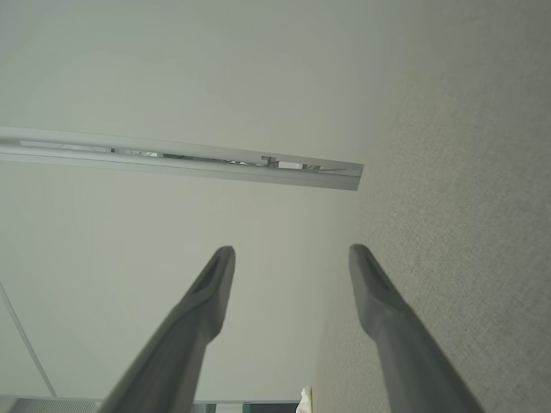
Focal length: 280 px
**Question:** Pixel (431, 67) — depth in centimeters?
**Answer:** 22.7 centimetres

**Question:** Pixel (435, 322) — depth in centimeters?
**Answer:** 18.0 centimetres

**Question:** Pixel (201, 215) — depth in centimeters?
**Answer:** 74.6 centimetres

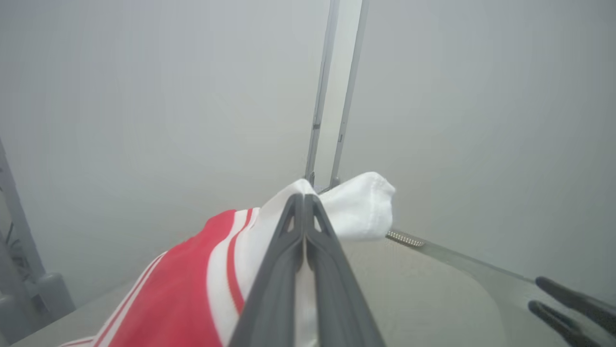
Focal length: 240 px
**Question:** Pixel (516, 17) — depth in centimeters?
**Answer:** 57.9 centimetres

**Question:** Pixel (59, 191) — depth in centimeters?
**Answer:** 43.9 centimetres

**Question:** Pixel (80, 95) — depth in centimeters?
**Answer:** 42.0 centimetres

